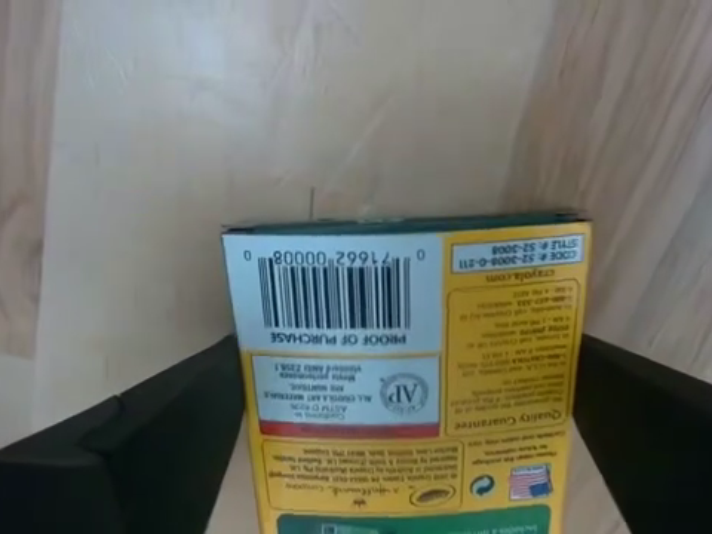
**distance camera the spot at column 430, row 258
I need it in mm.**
about 82 mm

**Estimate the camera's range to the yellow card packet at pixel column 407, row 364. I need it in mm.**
about 89 mm

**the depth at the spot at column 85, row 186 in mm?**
about 95 mm

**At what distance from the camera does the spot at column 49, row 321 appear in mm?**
about 104 mm

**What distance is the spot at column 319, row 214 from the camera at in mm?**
about 96 mm

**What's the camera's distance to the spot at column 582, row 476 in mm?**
about 114 mm

